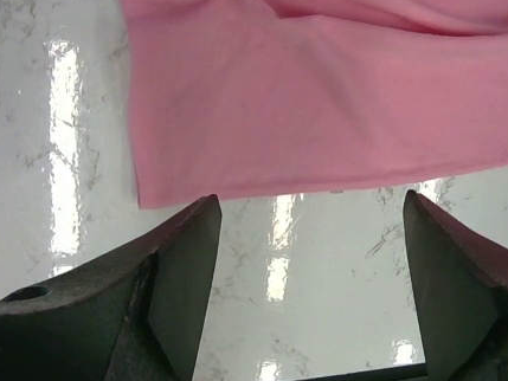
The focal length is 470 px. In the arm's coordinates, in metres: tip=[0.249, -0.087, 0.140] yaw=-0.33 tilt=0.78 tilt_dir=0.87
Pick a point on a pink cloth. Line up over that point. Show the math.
Pink cloth: at (348, 24)
Going straight down, the gripper lands at: (236, 143)
Offset right in the image ≈ 0.069 m
Offset up in the image ≈ 0.069 m
Image right, in the arm's axes = (cos(yaw), sin(yaw)) = (cos(-0.33), sin(-0.33)) = (0.946, -0.324)
Image up, in the arm's axes = (-sin(yaw), cos(yaw)) = (0.324, 0.946)
Move = offset right × image right + offset up × image up = 0.069 × (0.946, -0.324) + 0.069 × (0.324, 0.946) = (0.088, 0.043) m
New position = tip + move = (0.249, -0.087) + (0.088, 0.043) = (0.337, -0.044) m
Length of the move = √(0.088² + 0.043²) = 0.098 m
Lined up before moving (within 0.02 m)? 0.098 ≥ 0.02, so no
